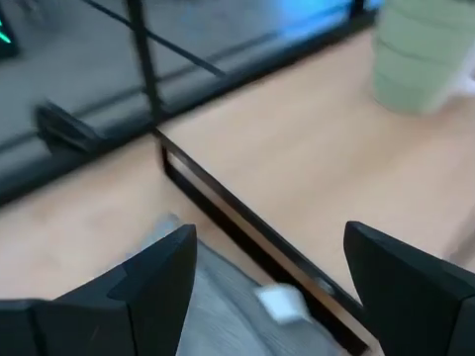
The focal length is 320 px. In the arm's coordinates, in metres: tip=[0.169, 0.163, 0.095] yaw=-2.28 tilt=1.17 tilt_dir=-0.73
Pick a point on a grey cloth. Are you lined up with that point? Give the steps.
Grey cloth: pixel (231, 327)
Going straight down, the gripper lands at: (252, 336)
Gap right in the picture ≈ -0.011 m
Gap up in the picture ≈ 0.004 m
Picture right, in the arm's axes = (cos(yaw), sin(yaw)) = (cos(-2.28), sin(-2.28)) = (-0.651, -0.759)
Picture up, in the arm's axes = (-sin(yaw), cos(yaw)) = (0.759, -0.651)
Move = gap right * picture right + gap up * picture up = -0.011 * (-0.651, -0.759) + 0.004 * (0.759, -0.651) = (0.010, 0.006) m
New position = tip + move = (0.169, 0.163) + (0.010, 0.006) = (0.179, 0.169) m
Distance to move = sqrt(0.010^2 + 0.006^2) = 0.012 m
Lined up (within 0.02 m)? 0.012 < 0.02, so yes
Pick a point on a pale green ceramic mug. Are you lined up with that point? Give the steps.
Pale green ceramic mug: pixel (437, 36)
Going straight down, the gripper lands at: (252, 336)
Gap right in the picture ≈ 0.121 m
Gap up in the picture ≈ 0.154 m
Picture right, in the arm's axes = (cos(yaw), sin(yaw)) = (cos(-2.28), sin(-2.28)) = (-0.651, -0.759)
Picture up, in the arm's axes = (-sin(yaw), cos(yaw)) = (0.759, -0.651)
Move = gap right * picture right + gap up * picture up = 0.121 * (-0.651, -0.759) + 0.154 * (0.759, -0.651) = (0.038, -0.192) m
New position = tip + move = (0.169, 0.163) + (0.038, -0.192) = (0.207, -0.029) m
Distance to move = sqrt(0.038^2 + (-0.192)^2) = 0.196 m
Lined up (within 0.02 m)? 0.196 >= 0.02, so no
